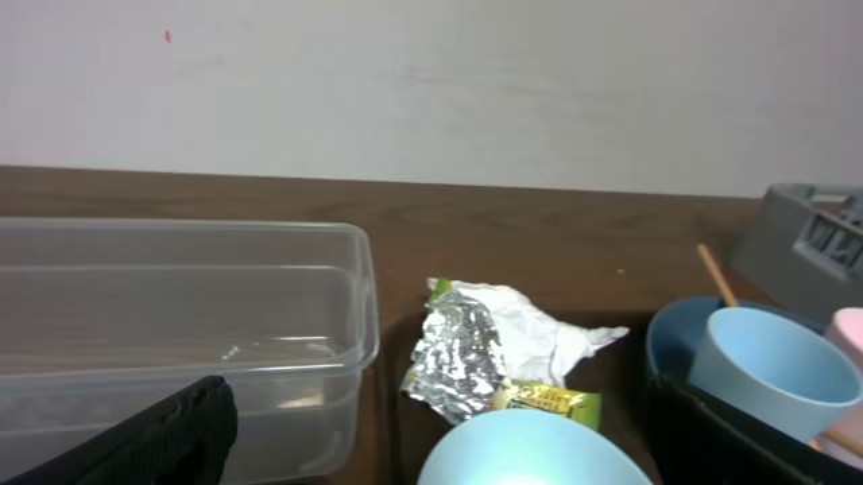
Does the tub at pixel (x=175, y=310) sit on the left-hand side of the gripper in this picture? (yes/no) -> Yes
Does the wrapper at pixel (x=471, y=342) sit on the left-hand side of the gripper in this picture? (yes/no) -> No
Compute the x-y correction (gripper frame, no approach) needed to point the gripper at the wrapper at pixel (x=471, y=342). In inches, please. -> It's 1.0 in right and 5.0 in down.
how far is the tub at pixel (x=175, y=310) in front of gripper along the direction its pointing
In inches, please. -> About 7.3 in, forward only.
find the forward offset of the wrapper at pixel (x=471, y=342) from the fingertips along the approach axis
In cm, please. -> 17.7 cm more.
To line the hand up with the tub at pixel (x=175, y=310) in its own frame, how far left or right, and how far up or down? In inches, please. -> Move the gripper 7.3 in left and 4.2 in down.
